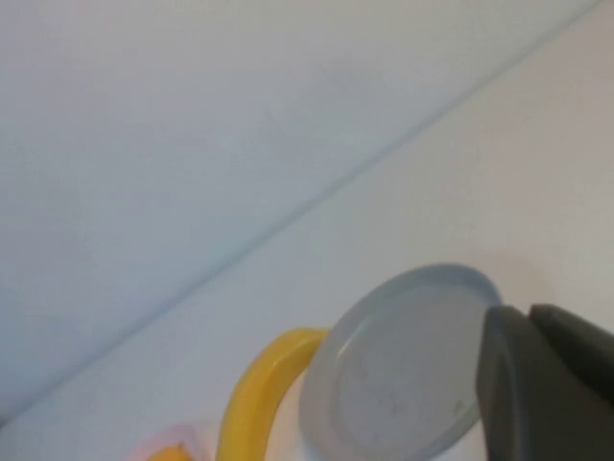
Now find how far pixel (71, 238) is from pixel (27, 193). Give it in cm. Looks like 8.6 cm.
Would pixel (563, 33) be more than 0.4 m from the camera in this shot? yes
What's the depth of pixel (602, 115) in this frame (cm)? Close to 54.5 cm.
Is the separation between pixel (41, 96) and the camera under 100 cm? yes
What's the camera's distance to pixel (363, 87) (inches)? Maybe 30.6 in.
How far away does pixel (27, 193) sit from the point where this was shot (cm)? 79.9 cm.
